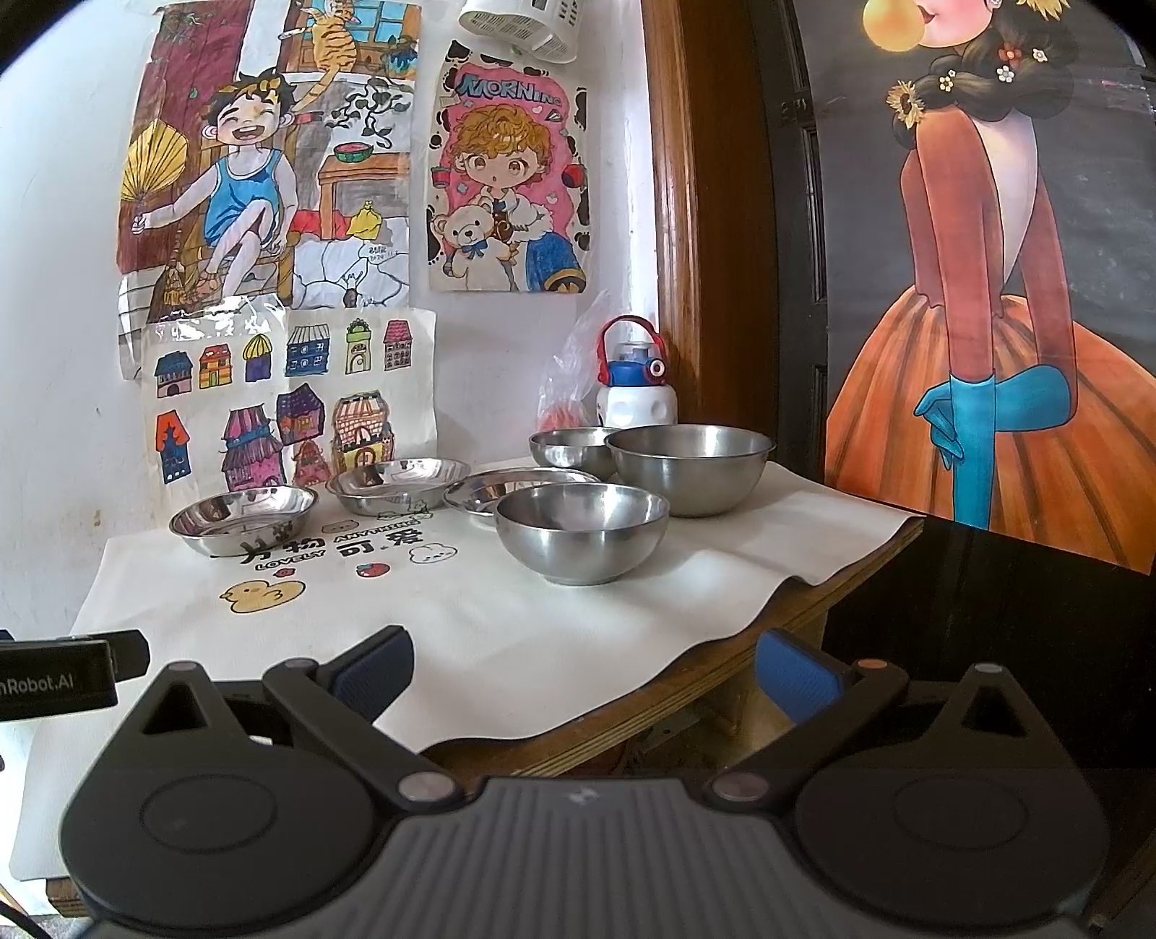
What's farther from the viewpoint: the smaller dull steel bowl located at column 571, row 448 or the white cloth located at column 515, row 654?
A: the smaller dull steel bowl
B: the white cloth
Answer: A
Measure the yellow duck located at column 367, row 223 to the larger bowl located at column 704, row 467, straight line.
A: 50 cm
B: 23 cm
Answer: A
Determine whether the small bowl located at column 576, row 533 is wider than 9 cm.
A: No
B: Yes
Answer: B
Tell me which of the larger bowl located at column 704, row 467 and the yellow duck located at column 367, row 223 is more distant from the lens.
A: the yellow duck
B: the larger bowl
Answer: A
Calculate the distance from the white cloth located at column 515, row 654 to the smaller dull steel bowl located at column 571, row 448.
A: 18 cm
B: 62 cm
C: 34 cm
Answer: C
